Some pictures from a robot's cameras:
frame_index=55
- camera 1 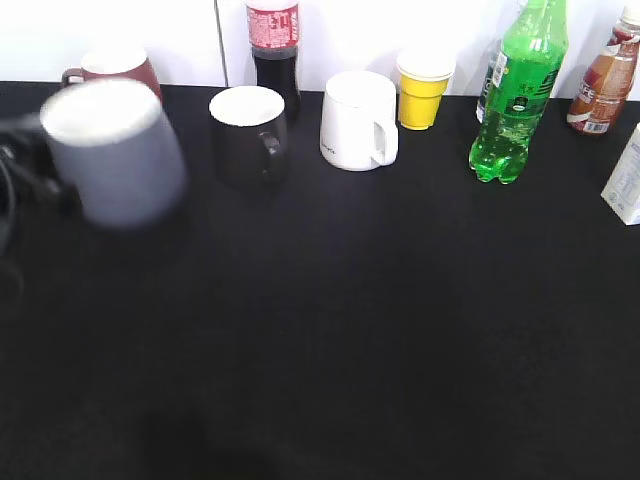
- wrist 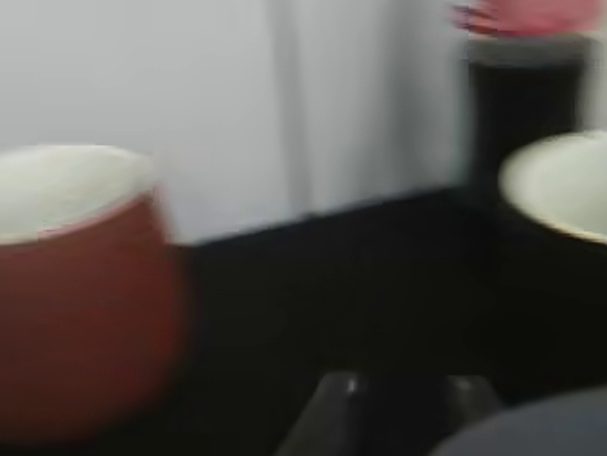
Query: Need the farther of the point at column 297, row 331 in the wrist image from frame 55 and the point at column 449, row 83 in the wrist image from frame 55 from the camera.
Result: the point at column 449, row 83 in the wrist image from frame 55
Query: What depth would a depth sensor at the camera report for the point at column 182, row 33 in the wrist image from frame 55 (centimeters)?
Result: 38.9 cm
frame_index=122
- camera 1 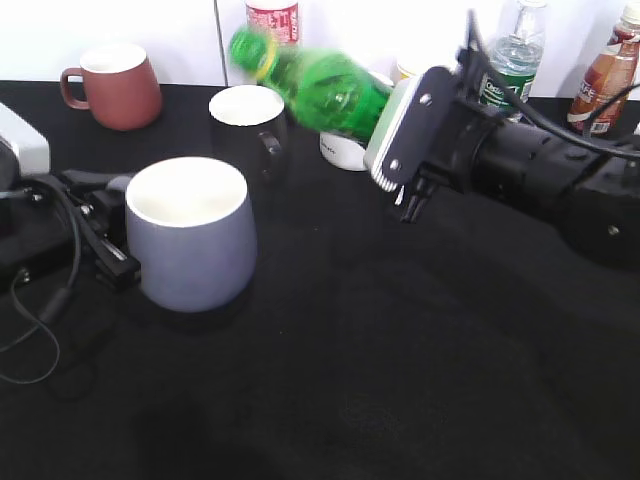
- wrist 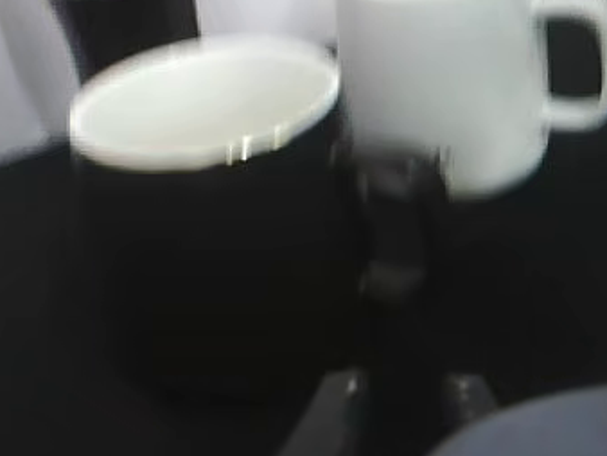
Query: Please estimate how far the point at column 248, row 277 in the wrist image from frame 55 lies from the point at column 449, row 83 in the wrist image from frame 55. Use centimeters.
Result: 14.1 cm
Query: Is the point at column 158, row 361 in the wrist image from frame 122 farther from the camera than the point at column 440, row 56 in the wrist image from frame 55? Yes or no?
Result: no
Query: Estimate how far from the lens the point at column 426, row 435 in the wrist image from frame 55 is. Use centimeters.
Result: 29.2 cm
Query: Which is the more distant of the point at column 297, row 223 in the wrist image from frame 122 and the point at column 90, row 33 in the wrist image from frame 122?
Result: the point at column 90, row 33 in the wrist image from frame 122
